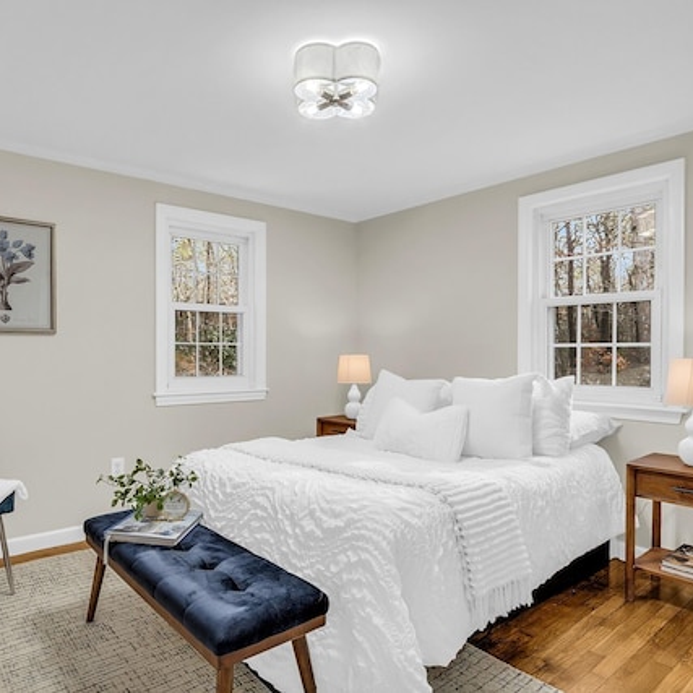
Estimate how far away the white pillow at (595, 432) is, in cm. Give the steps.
Endpoints: (569, 427), (620, 426)
Physical size ≈ 29.0 cm
Size in the image = sqrt((620 - 569)^2 + (427 - 426)^2) = 51 px
Focal length ≈ 560 px
Depth = focal length * physical size / size in the image = 560 * 29.0 / 51 = 318.4 cm
